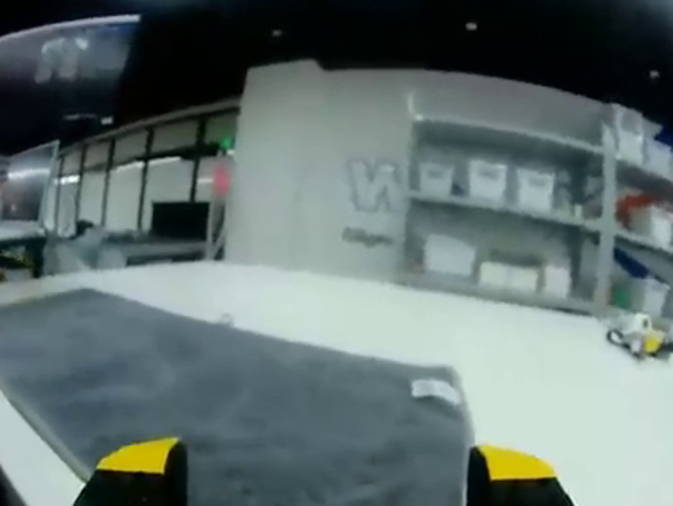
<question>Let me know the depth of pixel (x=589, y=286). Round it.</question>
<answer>2.3 m.</answer>
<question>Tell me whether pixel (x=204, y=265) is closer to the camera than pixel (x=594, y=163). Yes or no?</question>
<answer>Yes.</answer>
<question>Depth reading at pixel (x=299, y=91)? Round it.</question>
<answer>3.0 m.</answer>
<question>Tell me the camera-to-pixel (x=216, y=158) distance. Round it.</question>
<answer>3.8 m.</answer>
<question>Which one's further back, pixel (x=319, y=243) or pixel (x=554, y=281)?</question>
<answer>Pixel (x=319, y=243).</answer>
